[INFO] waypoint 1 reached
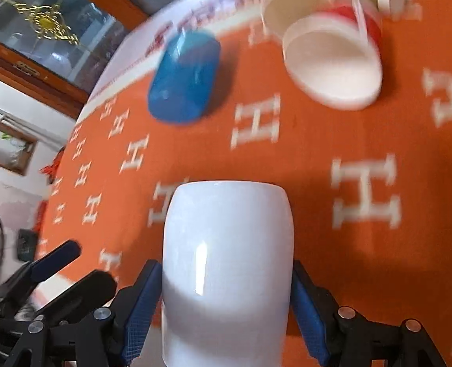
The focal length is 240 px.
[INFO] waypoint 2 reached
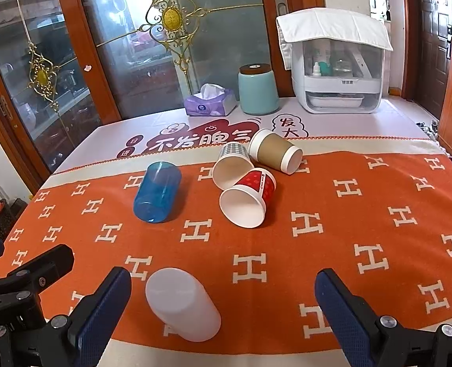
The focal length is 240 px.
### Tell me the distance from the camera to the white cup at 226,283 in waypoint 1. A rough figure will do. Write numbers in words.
Eighty-seven millimetres.

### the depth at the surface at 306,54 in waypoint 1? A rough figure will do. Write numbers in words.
One hundred fifty-two millimetres.

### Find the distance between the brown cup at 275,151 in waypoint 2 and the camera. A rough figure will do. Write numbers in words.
Four hundred thirty-nine millimetres.

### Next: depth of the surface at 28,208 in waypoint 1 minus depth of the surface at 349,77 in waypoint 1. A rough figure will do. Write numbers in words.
One thousand one hundred thirty-three millimetres.

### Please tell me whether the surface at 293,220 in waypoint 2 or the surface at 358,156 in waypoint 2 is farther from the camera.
The surface at 358,156 in waypoint 2.

